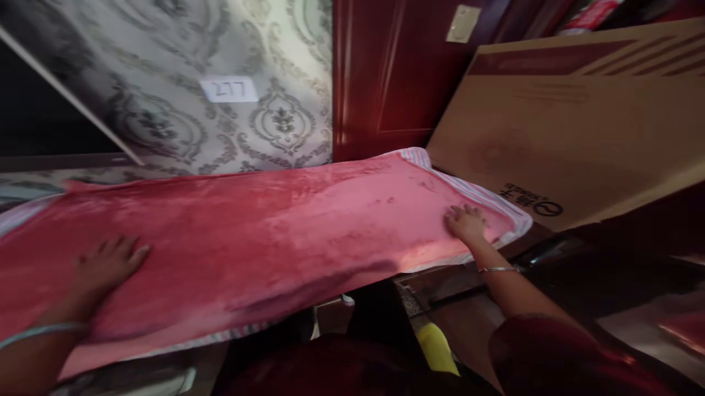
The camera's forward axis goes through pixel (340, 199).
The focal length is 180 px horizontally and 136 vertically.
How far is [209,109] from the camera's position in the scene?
52.5 centimetres

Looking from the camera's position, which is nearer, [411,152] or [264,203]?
[264,203]

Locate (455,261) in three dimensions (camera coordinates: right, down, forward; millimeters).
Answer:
(467, 336, 715)

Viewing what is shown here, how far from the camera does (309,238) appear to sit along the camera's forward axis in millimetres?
425

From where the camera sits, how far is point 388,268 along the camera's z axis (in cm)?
42.3

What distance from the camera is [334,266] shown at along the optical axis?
367mm

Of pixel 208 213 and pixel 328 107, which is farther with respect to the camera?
pixel 328 107

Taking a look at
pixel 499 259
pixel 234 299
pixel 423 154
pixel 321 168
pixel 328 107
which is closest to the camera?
pixel 234 299

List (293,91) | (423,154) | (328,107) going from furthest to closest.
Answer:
(423,154) → (328,107) → (293,91)

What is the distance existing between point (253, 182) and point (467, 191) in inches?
30.39

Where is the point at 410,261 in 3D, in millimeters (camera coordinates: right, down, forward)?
(173, 201, 431)

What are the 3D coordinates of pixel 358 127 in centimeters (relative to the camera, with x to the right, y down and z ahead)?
(7.2, -35.6, 68.3)

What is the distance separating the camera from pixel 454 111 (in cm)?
66.5

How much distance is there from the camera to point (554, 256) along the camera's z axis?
0.79 metres

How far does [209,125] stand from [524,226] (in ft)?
3.54

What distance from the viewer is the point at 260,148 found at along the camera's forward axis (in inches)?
25.85

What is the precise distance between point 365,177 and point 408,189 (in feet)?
0.55

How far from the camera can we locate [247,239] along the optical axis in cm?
41.9

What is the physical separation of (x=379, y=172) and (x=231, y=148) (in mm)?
566

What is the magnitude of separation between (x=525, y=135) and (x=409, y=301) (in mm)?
1060

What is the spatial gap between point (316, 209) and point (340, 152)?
0.40 meters

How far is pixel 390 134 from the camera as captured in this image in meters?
0.76
